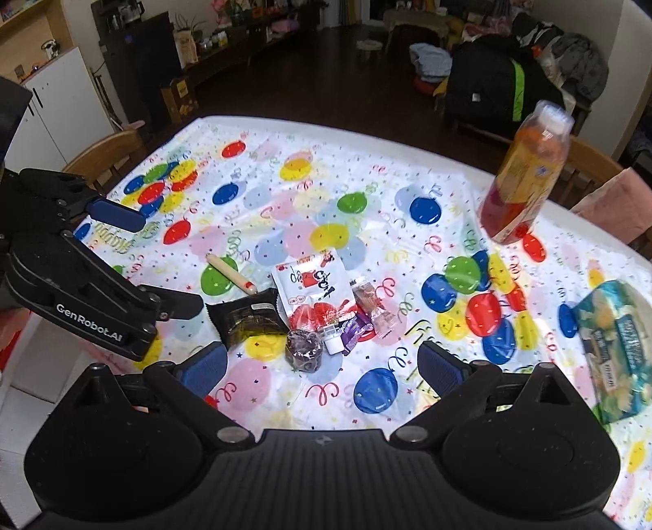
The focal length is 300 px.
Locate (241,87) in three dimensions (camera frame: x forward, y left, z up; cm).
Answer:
(216.5, 67.9, 154.6)

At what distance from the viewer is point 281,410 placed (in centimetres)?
25.7

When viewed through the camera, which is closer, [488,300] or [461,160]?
[488,300]

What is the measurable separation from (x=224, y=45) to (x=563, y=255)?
3.019 metres

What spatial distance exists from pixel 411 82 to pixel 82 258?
2668 mm

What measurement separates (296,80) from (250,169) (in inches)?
88.60

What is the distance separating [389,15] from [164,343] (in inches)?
140.72

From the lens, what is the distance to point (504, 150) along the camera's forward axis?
1.571 m

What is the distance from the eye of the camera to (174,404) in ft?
0.212

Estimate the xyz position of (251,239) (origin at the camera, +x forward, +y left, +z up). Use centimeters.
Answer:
(36.3, 8.7, 3.9)

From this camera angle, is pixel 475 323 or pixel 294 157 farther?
pixel 294 157

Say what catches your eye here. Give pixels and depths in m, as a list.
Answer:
- balloon-print plastic tablecloth (114, 243): 0.374 m

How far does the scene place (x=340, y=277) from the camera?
297mm

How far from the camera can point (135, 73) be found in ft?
4.826

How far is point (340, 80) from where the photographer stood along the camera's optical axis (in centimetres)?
213.9

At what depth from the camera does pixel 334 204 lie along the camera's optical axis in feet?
1.274

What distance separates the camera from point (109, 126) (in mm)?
1500

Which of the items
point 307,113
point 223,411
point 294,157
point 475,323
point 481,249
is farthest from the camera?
point 307,113
